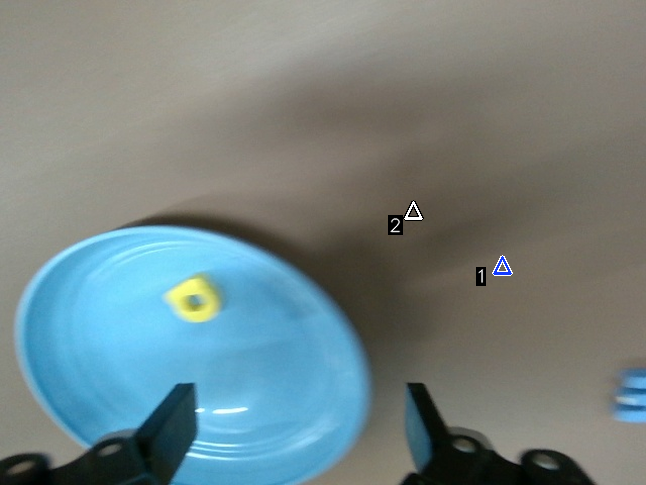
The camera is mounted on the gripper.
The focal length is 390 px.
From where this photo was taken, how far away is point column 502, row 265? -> roughly 8.1 inches
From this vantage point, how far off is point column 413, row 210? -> roughly 7.7 inches
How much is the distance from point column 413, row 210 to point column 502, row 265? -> roughly 2.3 inches
